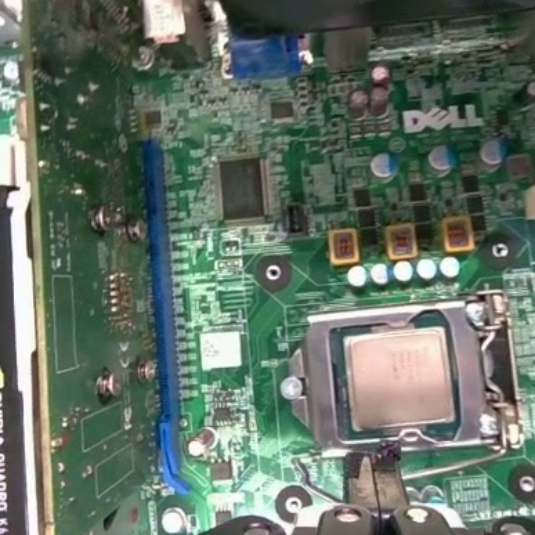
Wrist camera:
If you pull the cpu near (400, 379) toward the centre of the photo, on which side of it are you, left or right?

left

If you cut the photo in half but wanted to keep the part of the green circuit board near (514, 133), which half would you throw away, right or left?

left

